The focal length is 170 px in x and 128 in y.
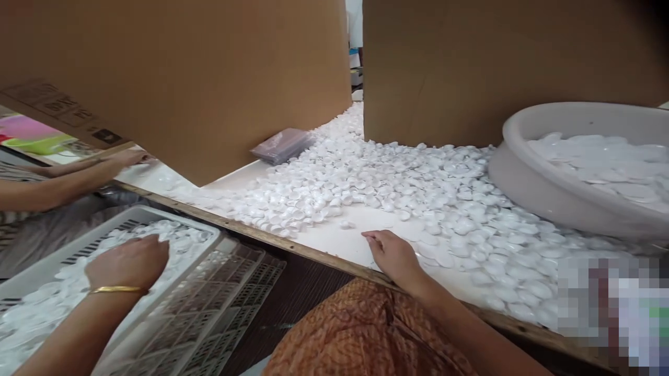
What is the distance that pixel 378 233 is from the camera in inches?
12.37

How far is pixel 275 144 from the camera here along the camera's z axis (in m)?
0.588

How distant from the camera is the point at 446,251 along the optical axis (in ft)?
1.080

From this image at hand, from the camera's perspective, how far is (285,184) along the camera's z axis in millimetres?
507

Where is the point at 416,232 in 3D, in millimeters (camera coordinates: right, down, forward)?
(186, 138, 370)

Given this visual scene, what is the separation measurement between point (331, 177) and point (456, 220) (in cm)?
32.5

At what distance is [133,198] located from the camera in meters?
0.780

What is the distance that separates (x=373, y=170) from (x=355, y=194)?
0.392 ft

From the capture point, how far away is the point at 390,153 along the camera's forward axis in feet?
1.841

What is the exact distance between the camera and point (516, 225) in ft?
1.108

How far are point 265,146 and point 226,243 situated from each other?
44.0 cm

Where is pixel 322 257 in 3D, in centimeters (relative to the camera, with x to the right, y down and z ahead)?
(-2.2, 18.6, 32.3)

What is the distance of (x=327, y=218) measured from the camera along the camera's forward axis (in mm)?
429

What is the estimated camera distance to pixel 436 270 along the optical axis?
310mm

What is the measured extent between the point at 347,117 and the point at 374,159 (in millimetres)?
514

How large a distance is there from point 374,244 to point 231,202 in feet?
1.373

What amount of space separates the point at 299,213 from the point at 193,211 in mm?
304

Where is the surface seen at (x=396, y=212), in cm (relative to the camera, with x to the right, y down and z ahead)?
(15.6, 8.5, 40.5)

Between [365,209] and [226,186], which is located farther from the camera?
[226,186]
